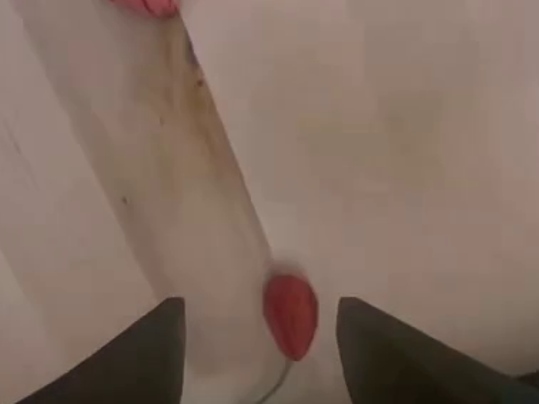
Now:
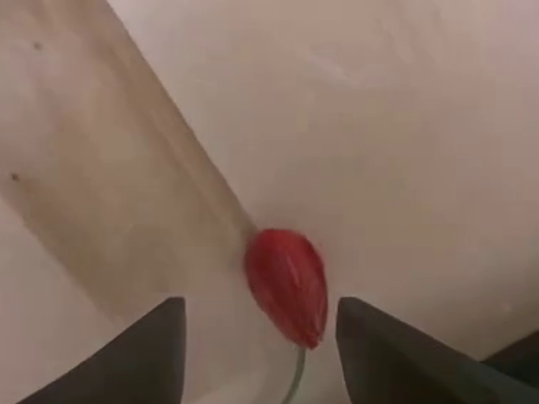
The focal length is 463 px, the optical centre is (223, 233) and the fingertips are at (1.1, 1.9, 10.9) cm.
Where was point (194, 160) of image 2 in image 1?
[247, 215]
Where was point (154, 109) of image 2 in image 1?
[228, 176]
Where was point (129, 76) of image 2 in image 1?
[215, 149]
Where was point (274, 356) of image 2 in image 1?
[270, 359]
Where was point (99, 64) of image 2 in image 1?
[197, 139]
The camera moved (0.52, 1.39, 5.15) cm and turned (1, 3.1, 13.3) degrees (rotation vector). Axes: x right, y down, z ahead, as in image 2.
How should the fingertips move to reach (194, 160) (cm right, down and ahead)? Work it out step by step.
Same point in image 1: (247, 215)
Lens distortion: small
Without the rotation = (247, 215) rotated by (-1, -3.1, -13.3) degrees = (218, 221)
Parallax in y = 221 - 160 = 61 px
Pixels from centre = 221 - 233 = -12 px
Depth = (focal length * move down - pixels from centre * move ahead) / parallax = (463 * 1.39 - (-12) * 5.15) / 61 = (643.57 - (-61.8)) / 61 = 705.37 / 61 = 11.6 cm
Right of the camera = (x - centre x) * depth / focal length = (194 - 223) * 11.6 / 463 = -0.7 cm
Down from the camera = (y - centre y) * depth / focal length = (160 - 233) * 11.6 / 463 = -1.8 cm
From the fingertips = (right, down, depth) - fingertips = (-0.7, -1.8, 11.6) - (1.1, 1.9, 10.9) = (-1.8, -3.7, 0.7) cm
Between the fingers? no
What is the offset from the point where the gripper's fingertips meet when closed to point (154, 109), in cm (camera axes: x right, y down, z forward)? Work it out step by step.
Same point in image 1: (228, 176)
Lens distortion: small
Without the rotation = (228, 176) rotated by (-1, -3.1, -13.3) degrees = (191, 187)
Parallax in y = 187 - 109 = 78 px
Pixels from centre = 187 - 233 = -46 px
Depth = (focal length * move down - pixels from centre * move ahead) / parallax = (463 * 1.39 - (-46) * 5.15) / 78 = (643.57 - (-236.9)) / 78 = 880.47 / 78 = 11.3 cm
Right of the camera = (x - centre x) * depth / focal length = (154 - 223) * 11.3 / 463 = -1.7 cm
Down from the camera = (y - centre y) * depth / focal length = (109 - 233) * 11.3 / 463 = -3.0 cm
From the fingertips = (right, down, depth) - fingertips = (-1.7, -3.0, 11.3) - (1.1, 1.9, 10.9) = (-2.8, -4.9, 0.4) cm
Between the fingers? no
